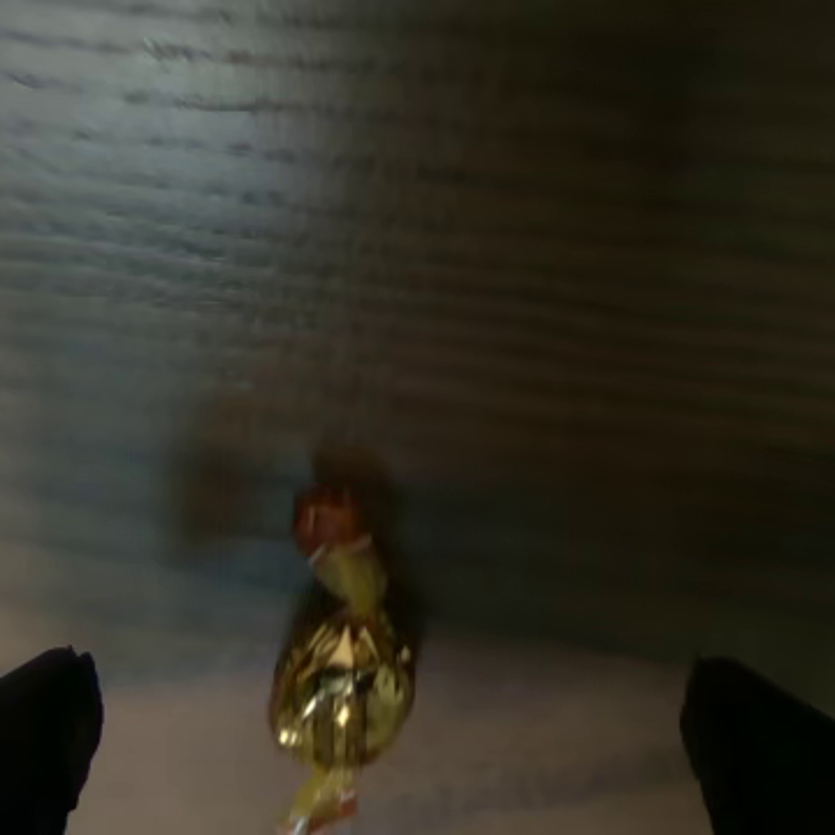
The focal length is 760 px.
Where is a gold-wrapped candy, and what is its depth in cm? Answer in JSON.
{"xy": [344, 673], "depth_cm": 10.6}
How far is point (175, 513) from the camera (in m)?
0.111
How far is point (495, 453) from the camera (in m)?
0.107
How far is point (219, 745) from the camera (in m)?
0.129
